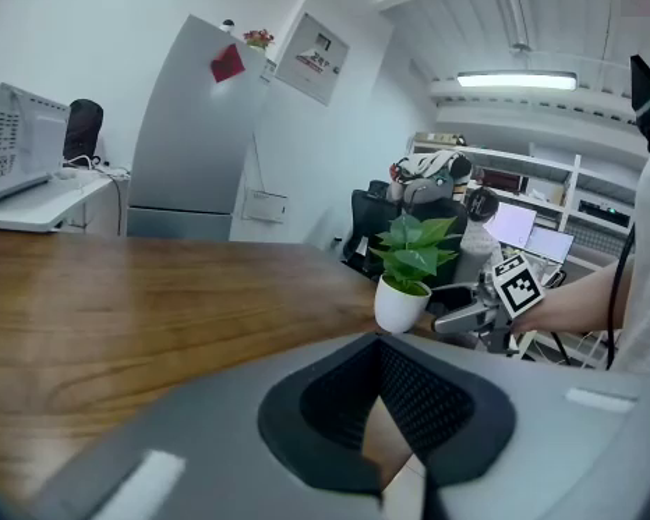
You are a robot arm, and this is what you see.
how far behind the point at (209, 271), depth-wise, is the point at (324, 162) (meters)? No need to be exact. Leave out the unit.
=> 1.2
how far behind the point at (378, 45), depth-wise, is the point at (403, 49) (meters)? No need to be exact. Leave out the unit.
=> 0.3
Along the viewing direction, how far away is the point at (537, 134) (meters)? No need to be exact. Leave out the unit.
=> 1.5
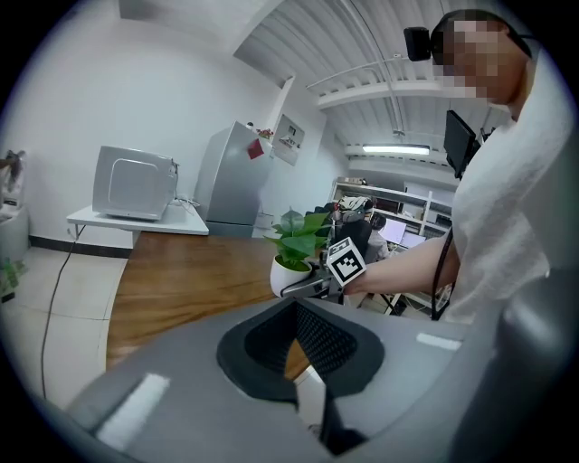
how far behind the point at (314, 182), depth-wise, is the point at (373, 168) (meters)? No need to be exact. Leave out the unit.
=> 0.4
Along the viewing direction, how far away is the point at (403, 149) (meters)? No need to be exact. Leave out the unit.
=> 1.6
